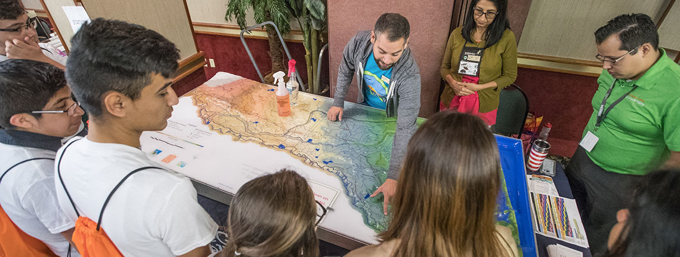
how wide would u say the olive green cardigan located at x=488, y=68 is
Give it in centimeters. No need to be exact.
roughly 42 cm
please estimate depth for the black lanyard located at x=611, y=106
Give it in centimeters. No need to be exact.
roughly 162 cm
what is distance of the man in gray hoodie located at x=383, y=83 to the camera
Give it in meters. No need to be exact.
roughly 1.76 m
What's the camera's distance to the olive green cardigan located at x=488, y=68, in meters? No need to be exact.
roughly 1.97 m
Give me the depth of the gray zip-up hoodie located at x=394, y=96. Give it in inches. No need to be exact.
roughly 67 in
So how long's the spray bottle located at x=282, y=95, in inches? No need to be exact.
roughly 9 in
